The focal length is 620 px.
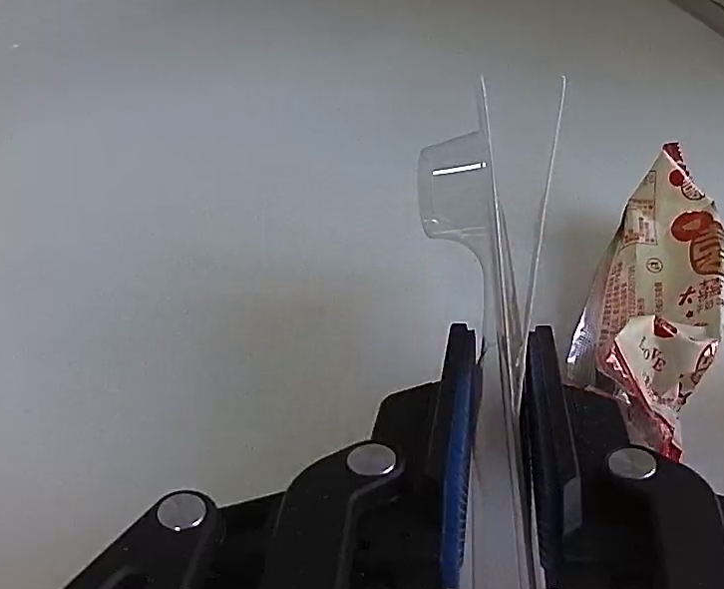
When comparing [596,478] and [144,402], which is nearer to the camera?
[596,478]

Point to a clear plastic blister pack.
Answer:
(491,201)

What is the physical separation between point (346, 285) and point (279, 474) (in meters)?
0.072

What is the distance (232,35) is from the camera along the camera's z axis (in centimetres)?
32.6

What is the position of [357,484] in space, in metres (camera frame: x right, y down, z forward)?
(-0.001, 0.026, 0.082)

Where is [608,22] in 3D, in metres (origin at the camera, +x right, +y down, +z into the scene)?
(0.151, -0.169, 0.331)

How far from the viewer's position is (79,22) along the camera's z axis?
333mm

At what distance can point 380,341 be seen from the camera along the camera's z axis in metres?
0.201

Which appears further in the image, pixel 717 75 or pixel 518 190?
pixel 717 75

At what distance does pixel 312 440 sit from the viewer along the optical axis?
7.08 inches

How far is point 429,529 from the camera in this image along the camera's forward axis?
0.257ft

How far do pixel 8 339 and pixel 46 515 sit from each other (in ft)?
0.232

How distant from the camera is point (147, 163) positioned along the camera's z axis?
0.259 m

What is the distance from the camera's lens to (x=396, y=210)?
236mm

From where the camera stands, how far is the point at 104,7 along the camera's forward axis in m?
0.334

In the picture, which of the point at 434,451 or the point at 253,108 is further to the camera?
the point at 253,108

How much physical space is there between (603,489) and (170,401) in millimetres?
146

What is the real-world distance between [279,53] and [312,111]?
0.197 feet
